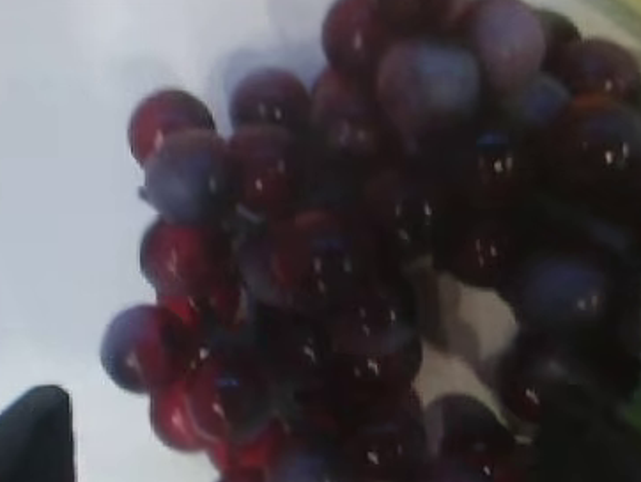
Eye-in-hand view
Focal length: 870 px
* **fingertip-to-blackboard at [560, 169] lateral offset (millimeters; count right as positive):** Not found
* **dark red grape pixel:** [392, 312]
